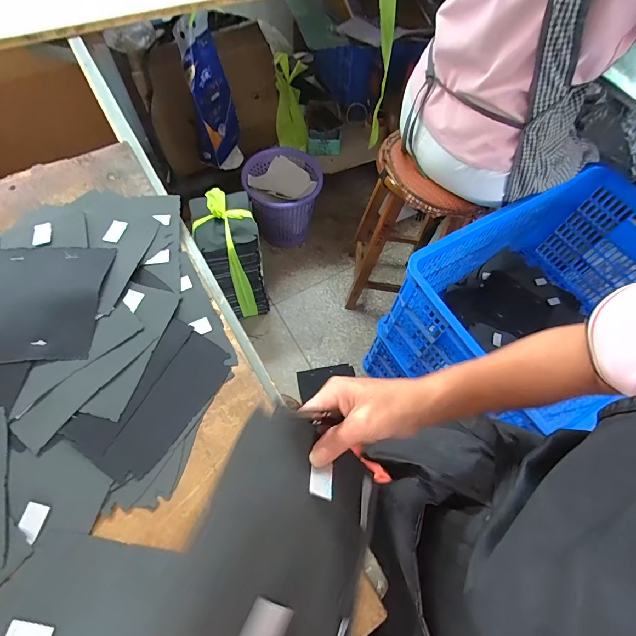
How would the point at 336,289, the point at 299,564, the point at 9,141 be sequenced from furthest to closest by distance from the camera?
1. the point at 336,289
2. the point at 9,141
3. the point at 299,564

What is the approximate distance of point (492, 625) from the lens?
192mm

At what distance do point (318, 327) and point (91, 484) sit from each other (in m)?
1.018

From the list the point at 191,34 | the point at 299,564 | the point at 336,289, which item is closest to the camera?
the point at 299,564

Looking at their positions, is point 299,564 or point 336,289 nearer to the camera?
point 299,564

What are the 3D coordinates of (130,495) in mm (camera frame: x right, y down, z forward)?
(-189, 179, 352)

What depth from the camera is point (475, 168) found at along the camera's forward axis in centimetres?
71.5

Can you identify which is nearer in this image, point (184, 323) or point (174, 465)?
point (174, 465)

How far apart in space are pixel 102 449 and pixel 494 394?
15.18 inches

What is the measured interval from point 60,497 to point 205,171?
1567 millimetres

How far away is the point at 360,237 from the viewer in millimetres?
1324

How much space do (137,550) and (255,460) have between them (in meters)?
0.199

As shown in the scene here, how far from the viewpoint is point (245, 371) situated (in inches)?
16.63

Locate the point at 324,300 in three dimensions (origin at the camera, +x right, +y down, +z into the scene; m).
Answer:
(0.027, -0.068, 1.385)

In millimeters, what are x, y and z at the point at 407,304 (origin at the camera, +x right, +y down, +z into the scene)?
(196, -31, 773)

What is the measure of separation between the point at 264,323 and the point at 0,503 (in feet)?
3.335

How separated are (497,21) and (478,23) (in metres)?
0.034

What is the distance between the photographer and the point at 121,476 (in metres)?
0.356

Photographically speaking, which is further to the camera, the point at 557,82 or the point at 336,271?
the point at 336,271

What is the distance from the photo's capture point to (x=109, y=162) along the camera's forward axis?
57.4 centimetres

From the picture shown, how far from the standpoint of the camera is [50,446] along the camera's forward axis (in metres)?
0.355

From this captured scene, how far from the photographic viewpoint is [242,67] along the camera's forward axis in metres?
1.456

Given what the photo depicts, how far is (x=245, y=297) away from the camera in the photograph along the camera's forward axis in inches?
47.09
